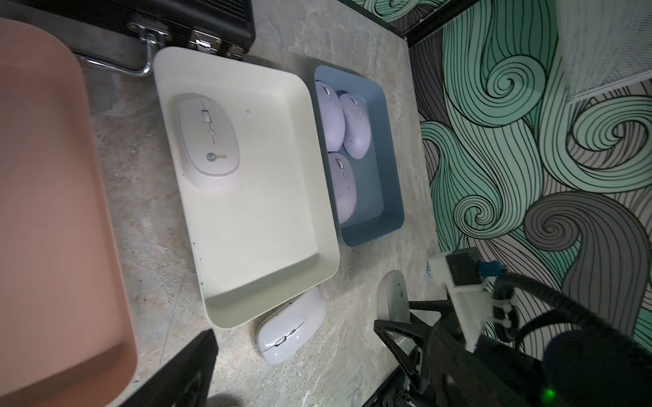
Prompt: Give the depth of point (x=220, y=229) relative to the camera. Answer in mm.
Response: It's 272 mm away.

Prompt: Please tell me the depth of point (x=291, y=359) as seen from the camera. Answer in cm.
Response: About 31.8 cm.

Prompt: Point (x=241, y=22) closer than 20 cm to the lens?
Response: no

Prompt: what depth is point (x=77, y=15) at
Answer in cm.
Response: 19.6 cm or so.

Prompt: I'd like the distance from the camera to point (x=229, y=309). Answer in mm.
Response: Depth: 269 mm.

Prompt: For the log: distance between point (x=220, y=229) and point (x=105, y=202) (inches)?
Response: The distance is about 4.3 in.

